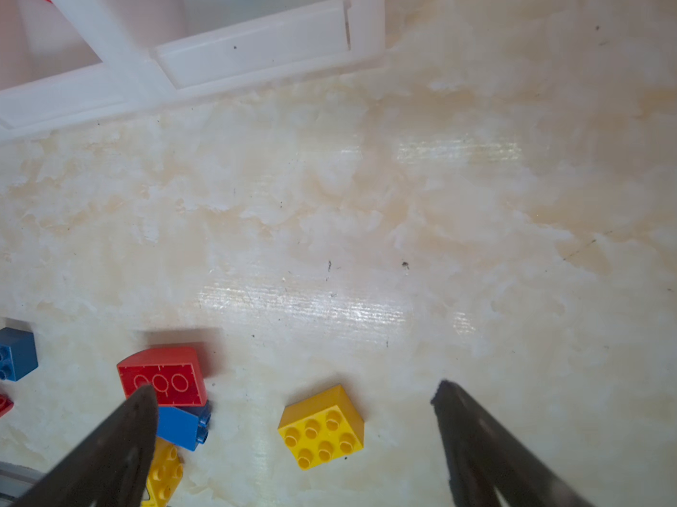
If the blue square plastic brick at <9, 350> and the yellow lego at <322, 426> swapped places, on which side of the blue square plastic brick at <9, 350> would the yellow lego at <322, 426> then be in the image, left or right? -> left
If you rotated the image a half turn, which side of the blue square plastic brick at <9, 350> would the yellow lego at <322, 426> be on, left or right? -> left
